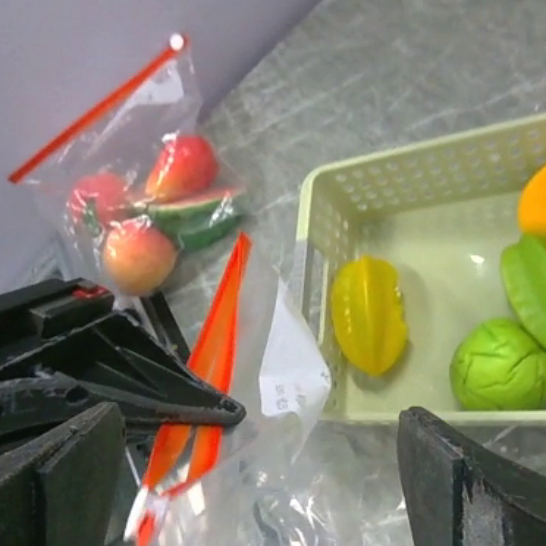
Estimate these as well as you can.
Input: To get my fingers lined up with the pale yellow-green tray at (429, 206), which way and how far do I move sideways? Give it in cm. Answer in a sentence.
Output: The lateral move that lines the hand up with the pale yellow-green tray at (429, 206) is 12.9 centimeters right.
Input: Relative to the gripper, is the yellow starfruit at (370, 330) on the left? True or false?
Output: False
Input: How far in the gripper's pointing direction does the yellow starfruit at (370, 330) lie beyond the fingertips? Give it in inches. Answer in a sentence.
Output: In the gripper's forward direction, the gap from the tips to the yellow starfruit at (370, 330) measures 8.2 inches.
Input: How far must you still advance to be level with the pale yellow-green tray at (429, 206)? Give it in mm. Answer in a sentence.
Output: Ignoring sideways offset, the pale yellow-green tray at (429, 206) is ahead of the fingertips along the gripper's pointing direction by 328 millimeters.
